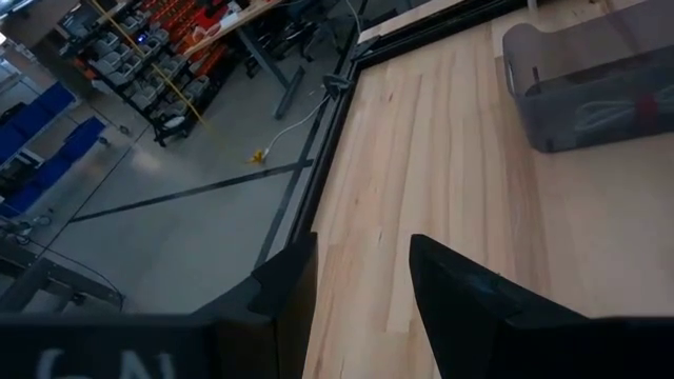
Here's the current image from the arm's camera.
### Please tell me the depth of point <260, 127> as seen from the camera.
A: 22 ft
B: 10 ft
B: 10 ft

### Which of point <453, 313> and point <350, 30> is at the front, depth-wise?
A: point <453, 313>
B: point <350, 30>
A: point <453, 313>

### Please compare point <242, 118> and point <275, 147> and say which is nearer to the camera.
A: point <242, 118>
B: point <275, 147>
B: point <275, 147>

